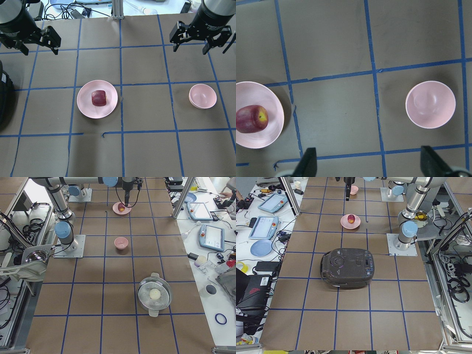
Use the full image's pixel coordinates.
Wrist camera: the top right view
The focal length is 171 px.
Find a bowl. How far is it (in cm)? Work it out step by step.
Pixel: (430, 104)
Edge pixels: (430, 80), (430, 128)
Size in pixels = 128 - 80 = 48 px
Real size: about 11.9 cm
Distance from the camera = focal length * real size / size in pixels = 171 * 11.9 / 48 = 42.4 cm
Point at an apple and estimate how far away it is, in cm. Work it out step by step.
Pixel: (251, 119)
Edge pixels: (252, 105), (252, 133)
Size in pixels = 133 - 105 = 28 px
Real size: about 7.2 cm
Distance from the camera = focal length * real size / size in pixels = 171 * 7.2 / 28 = 44.0 cm
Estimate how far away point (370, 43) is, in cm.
45.8
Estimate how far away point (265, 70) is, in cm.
48.9
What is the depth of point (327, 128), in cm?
49.9
